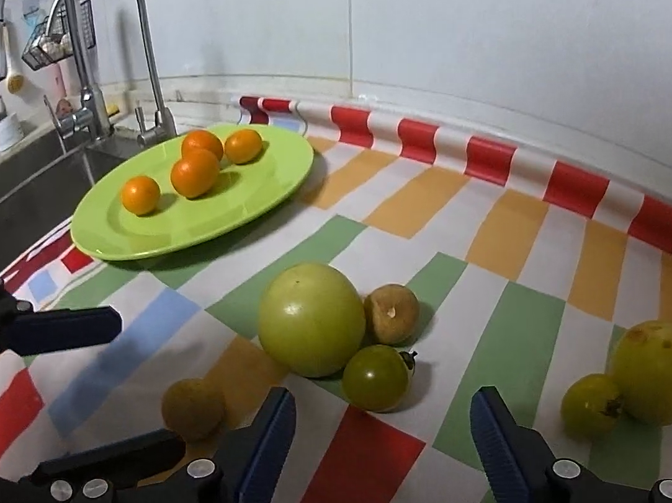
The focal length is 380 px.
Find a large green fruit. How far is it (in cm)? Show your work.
Position in the image: (309, 322)
Edge pixels: (267, 287), (356, 350)
Size in the image = √((356 - 267)² + (350 - 287)²) = 109 px
Actual size ≈ 4.6 cm
Distance = focal length × actual size / size in the image = 380 × 4.6 / 109 = 16.0 cm
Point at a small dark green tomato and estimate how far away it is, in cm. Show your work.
Position in the image: (378, 372)
Edge pixels: (368, 410), (385, 345)
Size in the image = √((385 - 368)² + (410 - 345)²) = 67 px
Actual size ≈ 2.7 cm
Distance = focal length × actual size / size in the image = 380 × 2.7 / 67 = 15.3 cm
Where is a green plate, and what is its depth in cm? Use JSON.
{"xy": [110, 232], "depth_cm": 23.8}
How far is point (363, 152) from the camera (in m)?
0.341
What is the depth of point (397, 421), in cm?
15.5
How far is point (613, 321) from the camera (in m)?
0.195
